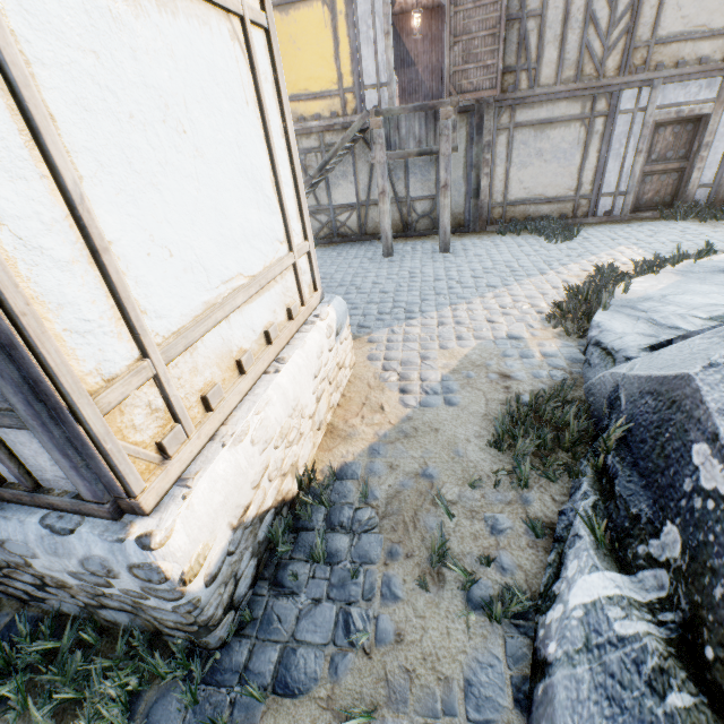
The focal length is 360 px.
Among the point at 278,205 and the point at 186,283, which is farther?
the point at 278,205

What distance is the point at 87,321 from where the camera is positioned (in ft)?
5.31

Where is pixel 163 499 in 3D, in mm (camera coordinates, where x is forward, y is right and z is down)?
(2000, -1097, 759)

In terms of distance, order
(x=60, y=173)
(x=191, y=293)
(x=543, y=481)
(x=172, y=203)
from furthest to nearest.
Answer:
(x=543, y=481) → (x=191, y=293) → (x=172, y=203) → (x=60, y=173)

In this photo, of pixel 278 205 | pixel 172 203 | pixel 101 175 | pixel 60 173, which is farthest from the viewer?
pixel 278 205

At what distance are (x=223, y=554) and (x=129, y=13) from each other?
9.56 feet

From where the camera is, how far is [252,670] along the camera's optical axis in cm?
212

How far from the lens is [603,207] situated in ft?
31.0

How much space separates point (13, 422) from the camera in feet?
5.38

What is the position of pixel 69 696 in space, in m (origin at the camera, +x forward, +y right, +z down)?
(2.02, -1.63, 1.87)

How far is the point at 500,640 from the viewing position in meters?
2.11

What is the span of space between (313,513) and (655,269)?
6.26 meters

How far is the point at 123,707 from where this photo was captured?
1990mm

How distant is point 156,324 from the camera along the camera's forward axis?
78.4 inches

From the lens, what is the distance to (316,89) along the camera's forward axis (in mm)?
8984

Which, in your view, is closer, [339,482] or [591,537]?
[591,537]

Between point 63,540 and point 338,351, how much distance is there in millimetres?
2840

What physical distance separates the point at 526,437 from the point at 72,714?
11.7 feet

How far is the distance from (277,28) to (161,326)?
9999mm

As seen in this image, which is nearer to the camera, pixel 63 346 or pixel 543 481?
pixel 63 346

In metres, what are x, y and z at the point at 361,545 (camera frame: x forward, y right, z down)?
(2.70, 0.00, 1.37)

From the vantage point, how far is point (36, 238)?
4.65 ft

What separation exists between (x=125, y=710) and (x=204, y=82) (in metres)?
3.73
